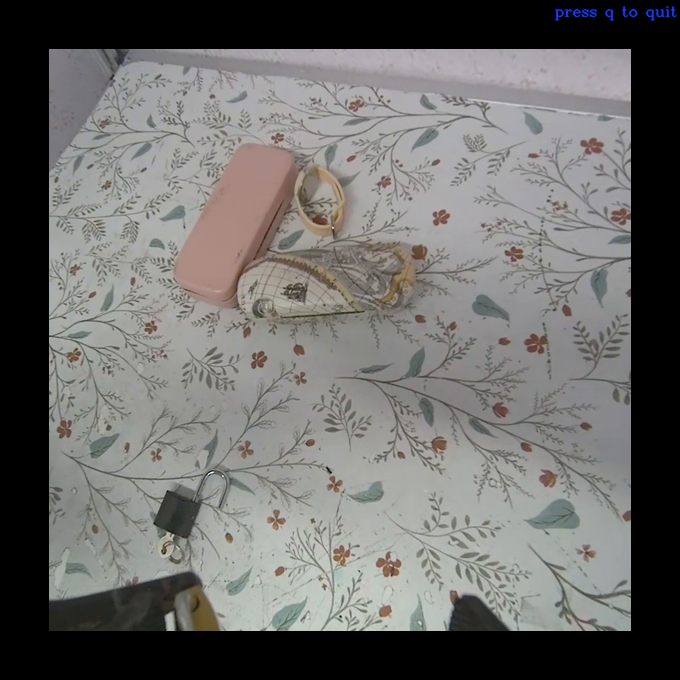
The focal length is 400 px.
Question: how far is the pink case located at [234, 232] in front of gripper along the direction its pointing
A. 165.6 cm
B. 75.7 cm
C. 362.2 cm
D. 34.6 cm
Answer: D

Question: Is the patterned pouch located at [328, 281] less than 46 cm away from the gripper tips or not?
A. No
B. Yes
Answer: B

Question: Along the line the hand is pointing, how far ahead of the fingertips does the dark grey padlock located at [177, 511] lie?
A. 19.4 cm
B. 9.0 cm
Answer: A

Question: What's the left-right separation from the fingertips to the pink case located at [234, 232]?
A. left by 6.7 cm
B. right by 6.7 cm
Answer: A

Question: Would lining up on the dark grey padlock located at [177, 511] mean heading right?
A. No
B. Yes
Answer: A

